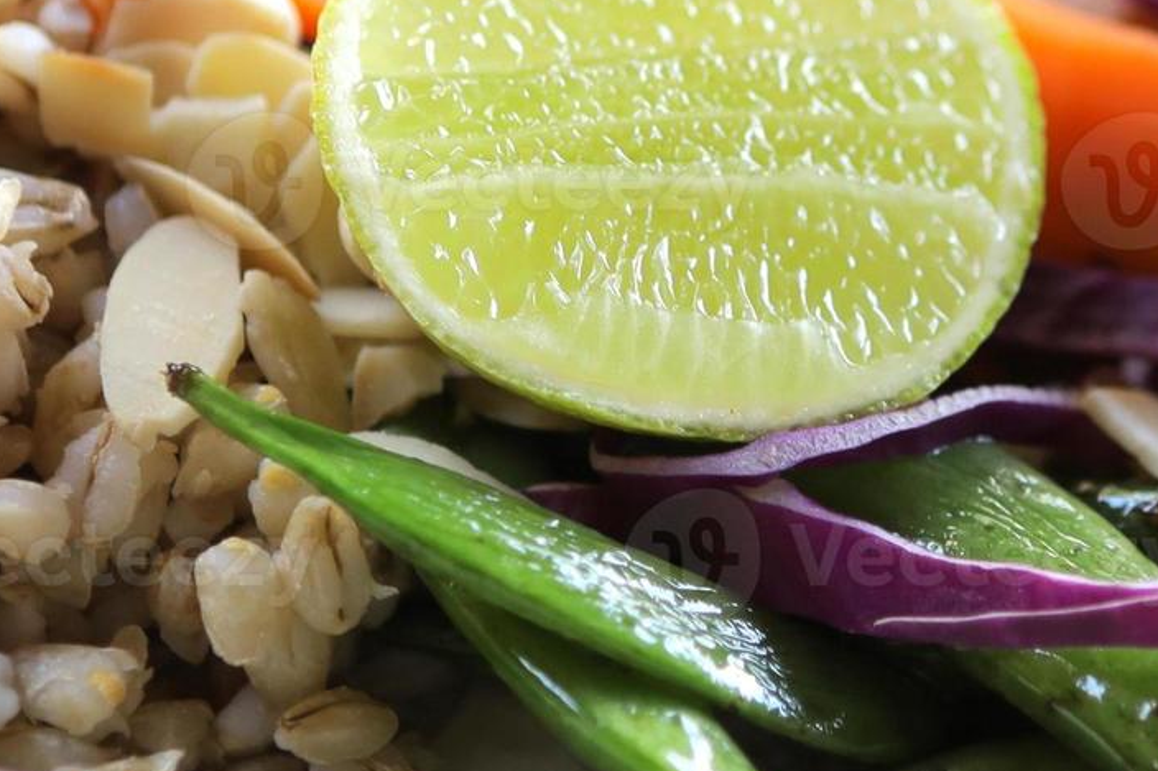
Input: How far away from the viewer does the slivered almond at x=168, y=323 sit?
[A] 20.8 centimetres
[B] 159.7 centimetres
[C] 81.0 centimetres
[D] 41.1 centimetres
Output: A
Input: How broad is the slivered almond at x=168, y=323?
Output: 0.9 centimetres.
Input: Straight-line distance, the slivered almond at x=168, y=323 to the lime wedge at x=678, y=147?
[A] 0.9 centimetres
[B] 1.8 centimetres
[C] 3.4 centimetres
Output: C
